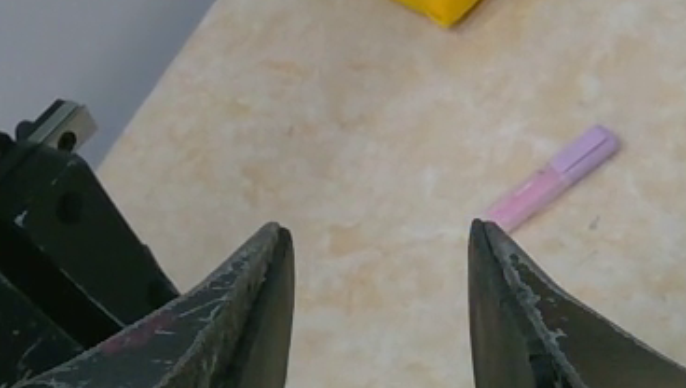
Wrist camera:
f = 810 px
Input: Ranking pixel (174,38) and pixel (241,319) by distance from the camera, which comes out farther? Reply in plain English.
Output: I'd go with pixel (174,38).
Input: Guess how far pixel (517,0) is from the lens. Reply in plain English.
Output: Roughly 0.649 metres from the viewpoint.
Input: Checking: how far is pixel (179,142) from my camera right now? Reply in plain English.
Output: It's about 0.776 metres away.
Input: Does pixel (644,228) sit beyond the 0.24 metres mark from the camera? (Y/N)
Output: Y
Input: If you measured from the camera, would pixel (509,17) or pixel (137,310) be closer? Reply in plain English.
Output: It looks like pixel (137,310) is nearer.
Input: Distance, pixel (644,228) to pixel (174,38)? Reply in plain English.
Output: It comes to 0.588 metres.
